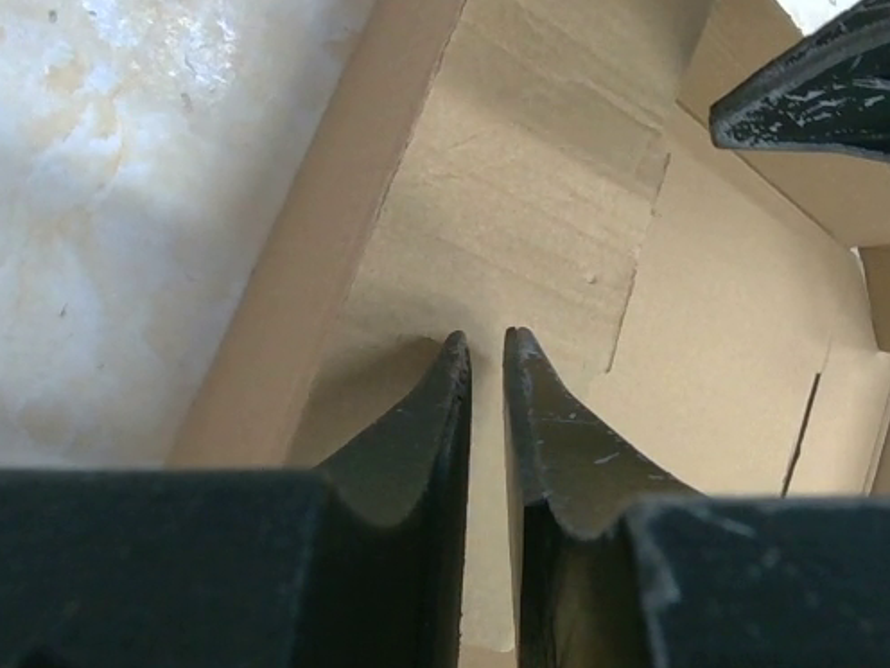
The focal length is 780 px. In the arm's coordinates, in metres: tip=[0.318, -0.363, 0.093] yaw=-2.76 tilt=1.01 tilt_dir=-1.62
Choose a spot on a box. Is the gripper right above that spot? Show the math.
Box: pixel (749, 293)
Going straight down, the gripper lands at: (335, 319)
Offset right in the image ≈ 0.185 m
Offset up in the image ≈ 0.002 m
Image right, in the arm's axes = (cos(yaw), sin(yaw)) = (cos(-2.76), sin(-2.76)) = (-0.928, -0.372)
Image up, in the arm's axes = (-sin(yaw), cos(yaw)) = (0.372, -0.928)
Move = offset right × image right + offset up × image up = 0.185 × (-0.928, -0.372) + 0.002 × (0.372, -0.928) = (-0.171, -0.071) m
Target = tip + move = (0.318, -0.363) + (-0.171, -0.071) = (0.147, -0.434) m
Length of the move = √((-0.171)² + (-0.071)²) = 0.185 m
Lined up (within 0.02 m)? 0.185 ≥ 0.02, so no
